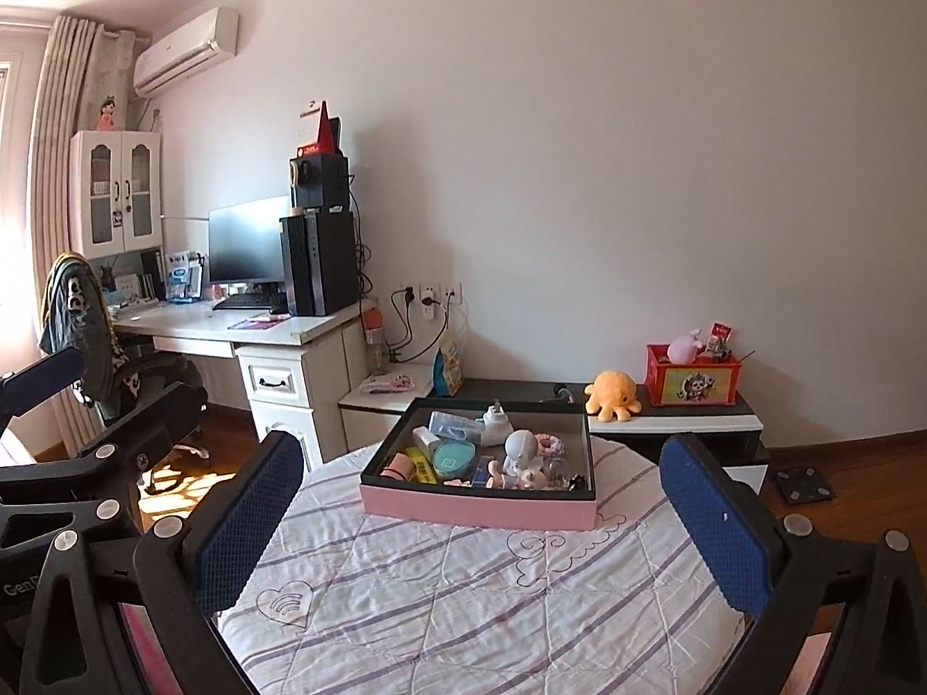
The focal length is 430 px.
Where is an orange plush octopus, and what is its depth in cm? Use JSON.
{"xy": [613, 392], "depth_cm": 133.2}
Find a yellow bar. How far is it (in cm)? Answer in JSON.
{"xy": [422, 468], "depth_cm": 55.9}
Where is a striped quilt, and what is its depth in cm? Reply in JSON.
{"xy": [473, 603], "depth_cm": 34.6}
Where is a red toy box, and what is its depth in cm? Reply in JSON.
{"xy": [693, 378], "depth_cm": 134.1}
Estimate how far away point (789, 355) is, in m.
1.432
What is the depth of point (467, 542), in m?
0.437
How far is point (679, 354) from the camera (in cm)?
138.5
